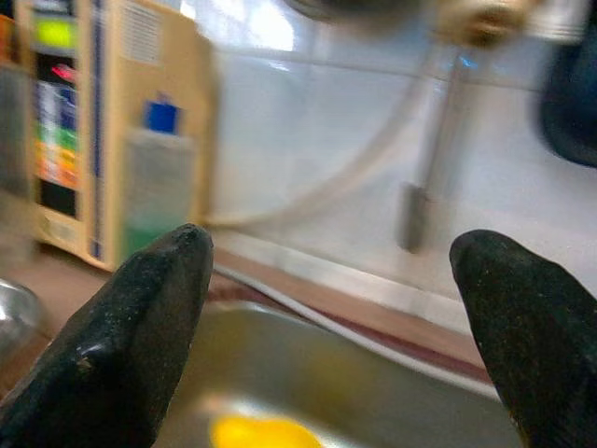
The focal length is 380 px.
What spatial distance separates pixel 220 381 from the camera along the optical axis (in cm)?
42.2

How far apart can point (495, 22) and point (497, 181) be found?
21.9 centimetres

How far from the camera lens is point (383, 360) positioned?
1.225 feet

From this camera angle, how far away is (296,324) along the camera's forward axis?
407mm

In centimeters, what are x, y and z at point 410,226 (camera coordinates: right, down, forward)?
(11.0, 0.8, 36.1)

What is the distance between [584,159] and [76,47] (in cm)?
48.4

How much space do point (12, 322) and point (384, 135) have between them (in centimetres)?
38.5

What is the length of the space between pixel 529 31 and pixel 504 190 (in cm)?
21.6

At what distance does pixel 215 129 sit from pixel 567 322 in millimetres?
490

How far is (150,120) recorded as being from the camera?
0.340 meters

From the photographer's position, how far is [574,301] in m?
0.064

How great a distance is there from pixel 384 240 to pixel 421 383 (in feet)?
0.520

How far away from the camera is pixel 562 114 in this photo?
1.111 feet

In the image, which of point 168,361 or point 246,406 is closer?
point 168,361

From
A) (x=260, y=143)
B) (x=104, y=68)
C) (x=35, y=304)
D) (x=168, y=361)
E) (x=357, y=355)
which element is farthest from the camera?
(x=260, y=143)

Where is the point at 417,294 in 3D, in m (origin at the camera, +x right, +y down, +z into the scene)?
(0.141, 0.090, 0.439)

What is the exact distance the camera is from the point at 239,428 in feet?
1.249

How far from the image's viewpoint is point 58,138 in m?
0.374

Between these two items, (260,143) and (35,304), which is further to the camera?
(260,143)

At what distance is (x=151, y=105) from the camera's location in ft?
1.109

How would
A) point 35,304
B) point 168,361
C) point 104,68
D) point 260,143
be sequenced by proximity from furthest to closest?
point 260,143 → point 104,68 → point 35,304 → point 168,361

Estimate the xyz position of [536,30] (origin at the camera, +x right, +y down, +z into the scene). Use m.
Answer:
(0.130, -0.102, 0.202)
